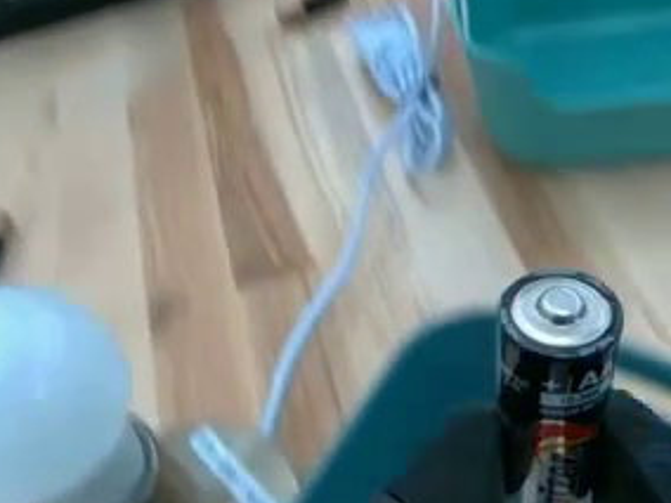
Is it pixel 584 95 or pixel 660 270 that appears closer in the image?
pixel 660 270

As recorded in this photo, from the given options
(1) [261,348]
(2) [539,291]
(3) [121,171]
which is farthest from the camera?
(3) [121,171]

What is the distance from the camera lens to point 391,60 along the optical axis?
432 millimetres

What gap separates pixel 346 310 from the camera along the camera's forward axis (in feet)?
1.17

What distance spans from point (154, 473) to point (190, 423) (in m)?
0.10

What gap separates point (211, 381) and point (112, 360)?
148 mm

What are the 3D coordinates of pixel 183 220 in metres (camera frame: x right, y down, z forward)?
(-0.078, -0.015, 0.422)

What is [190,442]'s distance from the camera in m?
0.31

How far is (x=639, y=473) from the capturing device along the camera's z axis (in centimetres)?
7.4

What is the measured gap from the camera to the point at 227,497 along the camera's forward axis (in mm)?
290

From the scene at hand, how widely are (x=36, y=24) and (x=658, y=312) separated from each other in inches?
18.56

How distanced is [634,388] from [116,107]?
0.38 m

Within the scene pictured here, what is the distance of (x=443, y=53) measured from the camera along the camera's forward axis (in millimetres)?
462

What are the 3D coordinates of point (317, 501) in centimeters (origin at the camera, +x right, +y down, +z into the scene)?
(-0.5, 7.1, 21.5)

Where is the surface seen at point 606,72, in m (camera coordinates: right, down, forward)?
(0.151, -0.100, 0.414)

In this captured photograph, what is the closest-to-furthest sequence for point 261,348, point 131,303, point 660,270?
1. point 660,270
2. point 261,348
3. point 131,303

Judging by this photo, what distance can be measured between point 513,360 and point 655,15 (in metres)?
0.41

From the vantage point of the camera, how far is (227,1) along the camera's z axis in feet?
1.82

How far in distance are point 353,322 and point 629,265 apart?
5.06 inches

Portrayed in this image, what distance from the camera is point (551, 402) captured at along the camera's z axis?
8.6cm

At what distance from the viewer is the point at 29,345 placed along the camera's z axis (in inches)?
7.55

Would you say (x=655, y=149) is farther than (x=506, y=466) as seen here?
Yes
